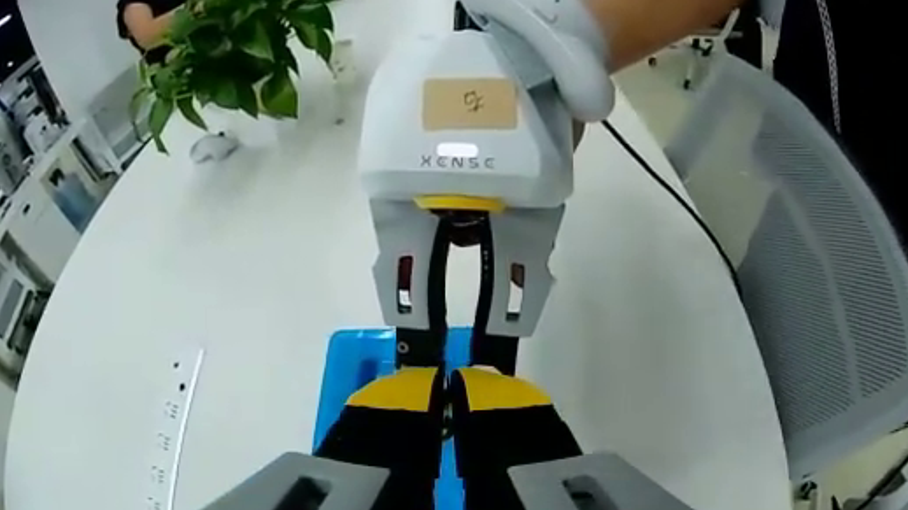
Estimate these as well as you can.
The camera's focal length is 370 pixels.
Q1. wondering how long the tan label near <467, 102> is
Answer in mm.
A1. Roughly 25 mm.

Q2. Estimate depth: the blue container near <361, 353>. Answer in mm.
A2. Roughly 293 mm.

